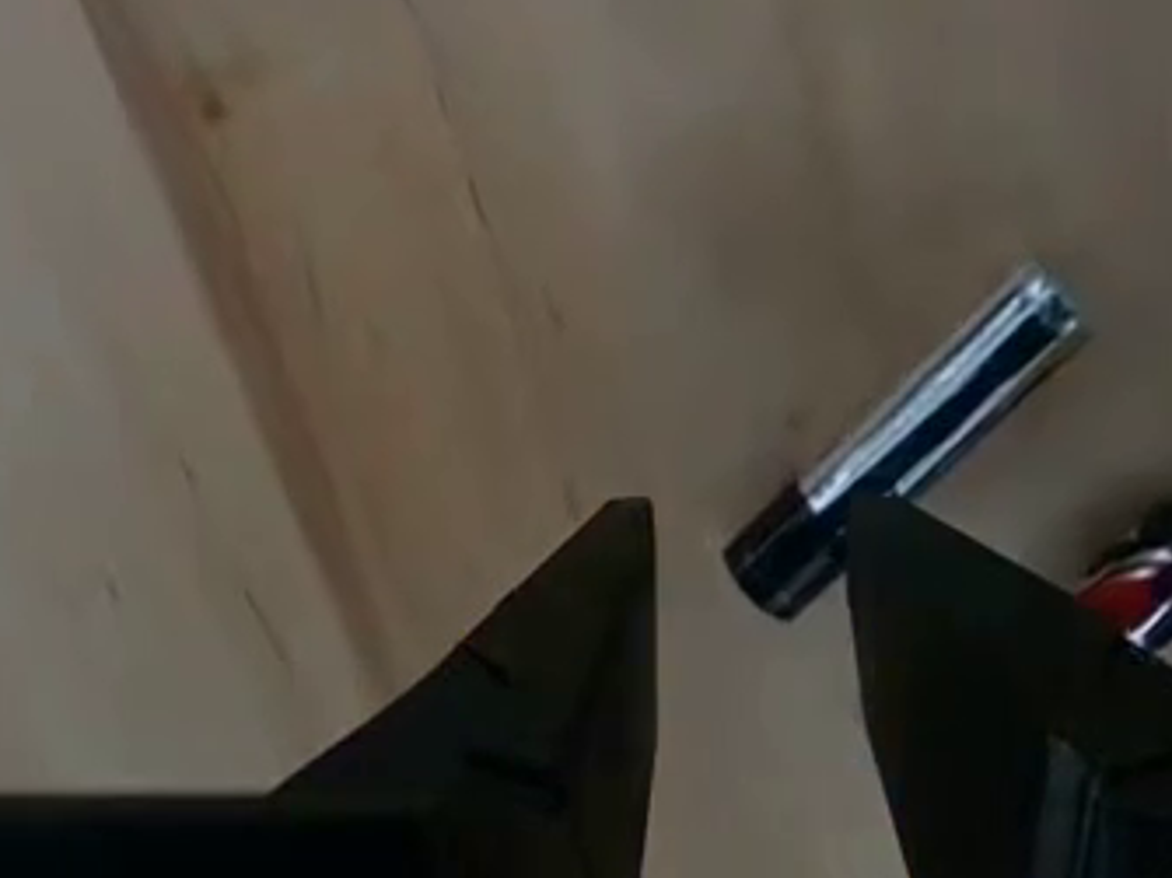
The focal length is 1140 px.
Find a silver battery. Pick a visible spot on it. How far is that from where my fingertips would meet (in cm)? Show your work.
Where the fingertips would meet: pixel (739, 550), depth: about 11.0 cm
Silver battery: pixel (911, 442), depth: about 11.5 cm
Ahead = object depth - fingertip depth = 11.5 - 11.0 = 0.5 cm
Right of the fingertips: about 1.8 cm
Down from the fingertips: about -1.0 cm
Total distance = sqrt(ahead^2 + right^2 + down^2) = sqrt(0.5^2 + 1.8^2 + (-1.0)^2) = 2.1 cm
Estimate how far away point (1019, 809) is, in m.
0.07
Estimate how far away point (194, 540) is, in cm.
13.4
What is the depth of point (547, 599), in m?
0.08
